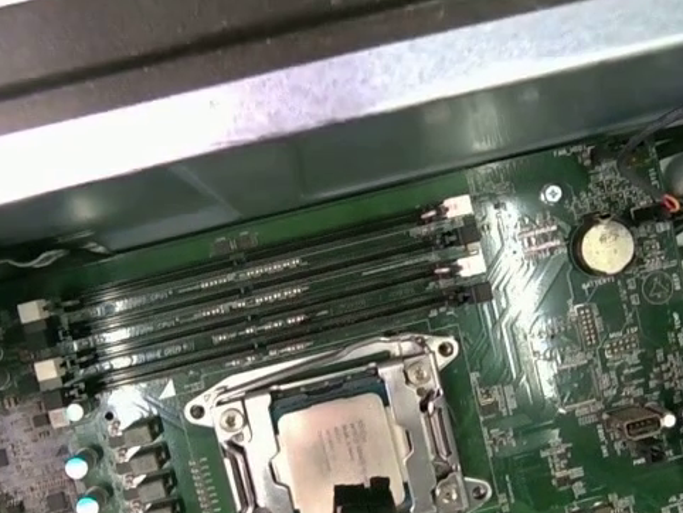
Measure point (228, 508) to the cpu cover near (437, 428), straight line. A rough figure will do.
8 cm.
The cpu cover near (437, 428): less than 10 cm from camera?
No.
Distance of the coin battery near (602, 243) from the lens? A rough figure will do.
21 cm.
